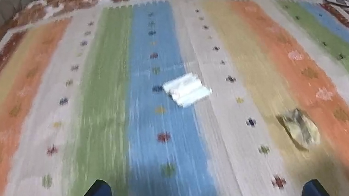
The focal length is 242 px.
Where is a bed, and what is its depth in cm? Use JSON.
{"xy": [6, 133], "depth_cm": 35.3}
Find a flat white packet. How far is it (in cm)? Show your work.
Position in the image: (187, 90)
Opposite edges: (171, 97), (201, 81)
Size in the image = √((201 - 171)² + (97 - 81)²) = 34 px
Actual size ≈ 6.4 cm
Distance from the camera = focal length · actual size / size in the image = 242 · 6.4 / 34 = 45.6 cm
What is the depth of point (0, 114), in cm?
38.6
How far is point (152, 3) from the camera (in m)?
0.747
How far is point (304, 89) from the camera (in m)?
0.467
